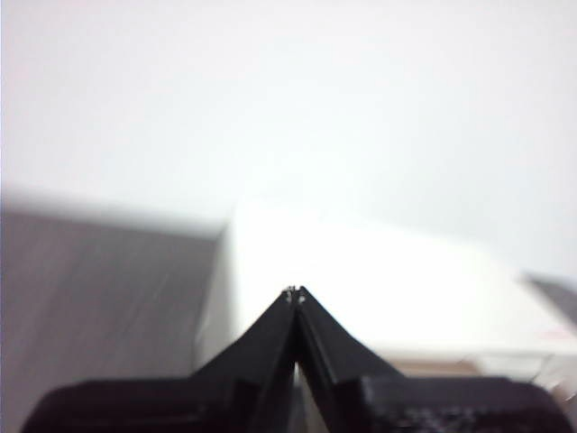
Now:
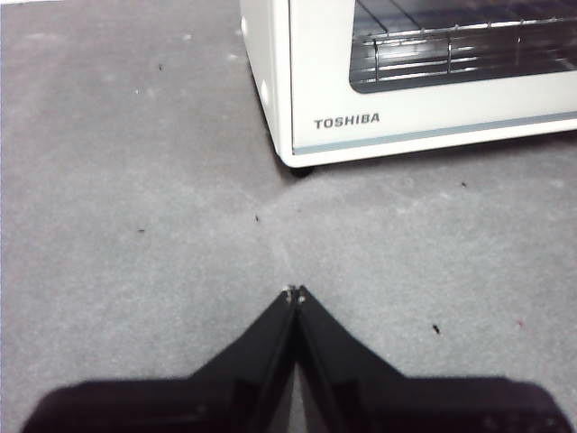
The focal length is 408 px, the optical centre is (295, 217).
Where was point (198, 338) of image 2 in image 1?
out of view
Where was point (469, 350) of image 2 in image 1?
out of view
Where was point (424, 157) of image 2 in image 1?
out of view
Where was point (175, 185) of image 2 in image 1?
out of view
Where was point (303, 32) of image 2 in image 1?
hidden
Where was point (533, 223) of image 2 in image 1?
out of view
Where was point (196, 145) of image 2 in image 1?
hidden
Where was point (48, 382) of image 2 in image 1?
out of view
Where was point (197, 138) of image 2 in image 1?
hidden
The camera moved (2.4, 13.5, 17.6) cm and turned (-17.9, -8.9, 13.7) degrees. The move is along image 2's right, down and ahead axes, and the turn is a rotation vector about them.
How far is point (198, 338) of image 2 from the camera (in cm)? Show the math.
Match in image 1: out of view, so can't triangulate
Estimated depth ≈ 20.3 cm
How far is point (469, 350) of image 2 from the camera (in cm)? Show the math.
Match in image 1: out of view, so can't triangulate
Estimated depth ≈ 19.7 cm
